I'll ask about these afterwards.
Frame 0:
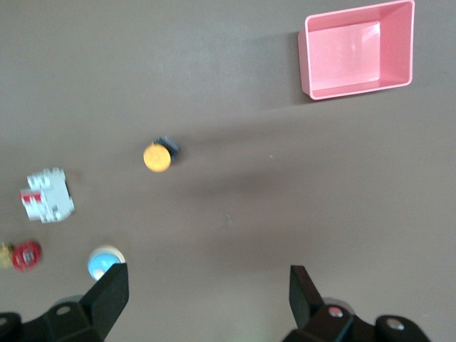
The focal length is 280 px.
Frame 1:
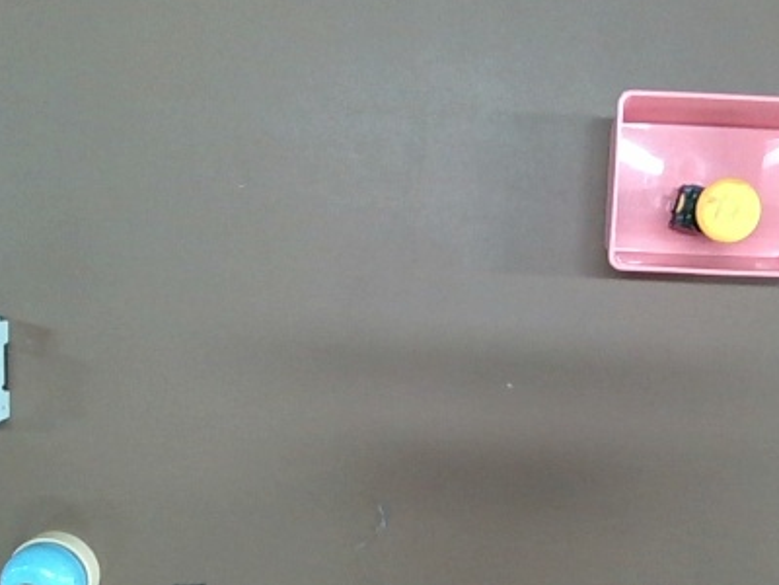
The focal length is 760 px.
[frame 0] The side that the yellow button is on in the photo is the left.
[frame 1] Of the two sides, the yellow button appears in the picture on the right.
